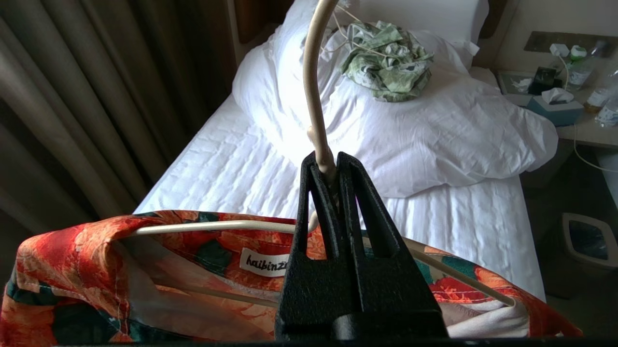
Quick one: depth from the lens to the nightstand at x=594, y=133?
1.26 m from the camera.
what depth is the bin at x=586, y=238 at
Around 1.21 m.
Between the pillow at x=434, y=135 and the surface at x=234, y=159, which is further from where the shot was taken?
I'd go with the surface at x=234, y=159.
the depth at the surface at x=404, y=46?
Maybe 0.87 m.
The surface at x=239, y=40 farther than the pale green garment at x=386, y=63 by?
The surface at x=239, y=40 sits 0.56 m further back.
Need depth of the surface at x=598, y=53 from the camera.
Around 1.36 m.
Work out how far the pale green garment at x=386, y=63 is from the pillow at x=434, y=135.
I'd say 0.24 m.
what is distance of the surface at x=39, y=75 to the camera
Somewhere near 1.22 m.
